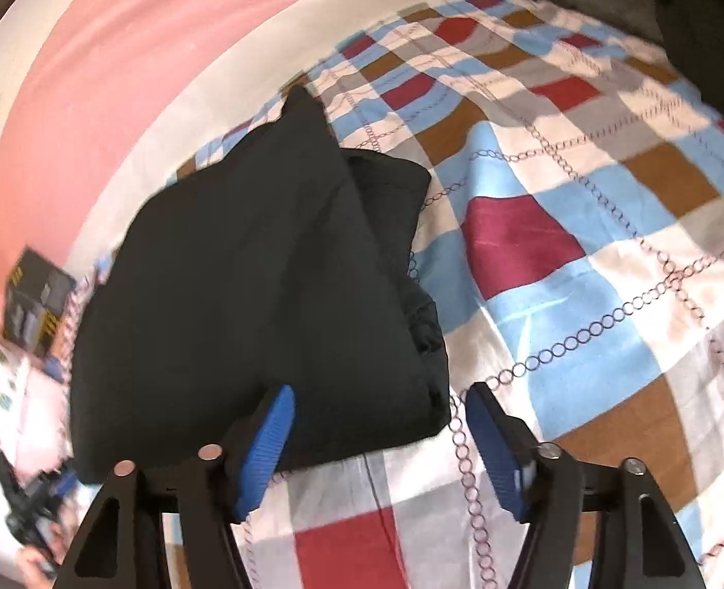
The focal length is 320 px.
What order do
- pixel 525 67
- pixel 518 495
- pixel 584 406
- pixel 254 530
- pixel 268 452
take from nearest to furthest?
pixel 518 495, pixel 268 452, pixel 584 406, pixel 254 530, pixel 525 67

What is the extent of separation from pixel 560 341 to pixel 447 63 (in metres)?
0.41

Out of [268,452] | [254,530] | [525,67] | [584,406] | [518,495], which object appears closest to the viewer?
[518,495]

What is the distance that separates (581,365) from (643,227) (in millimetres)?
101

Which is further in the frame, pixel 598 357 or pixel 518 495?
pixel 598 357

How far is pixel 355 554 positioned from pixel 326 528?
0.076ft

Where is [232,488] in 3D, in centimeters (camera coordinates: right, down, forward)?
(-3.3, 4.7, 6.3)

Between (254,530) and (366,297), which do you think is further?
(254,530)

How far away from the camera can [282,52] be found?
504mm

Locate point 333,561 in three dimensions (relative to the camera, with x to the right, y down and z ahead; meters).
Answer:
(-0.018, 0.148, 0.131)

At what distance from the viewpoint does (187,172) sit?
1.921ft

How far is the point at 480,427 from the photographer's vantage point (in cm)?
9.2

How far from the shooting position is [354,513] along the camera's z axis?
0.468 ft

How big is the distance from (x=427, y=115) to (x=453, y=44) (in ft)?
0.75

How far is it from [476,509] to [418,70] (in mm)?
485

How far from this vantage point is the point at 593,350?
0.12 m

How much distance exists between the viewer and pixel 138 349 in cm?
14.1

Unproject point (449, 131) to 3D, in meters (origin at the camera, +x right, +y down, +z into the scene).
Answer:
(0.080, -0.152, 0.261)

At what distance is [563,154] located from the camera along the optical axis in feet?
0.62

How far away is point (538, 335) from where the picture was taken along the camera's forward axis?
0.14 m

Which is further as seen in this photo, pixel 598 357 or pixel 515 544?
pixel 598 357

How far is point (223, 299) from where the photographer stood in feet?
0.48
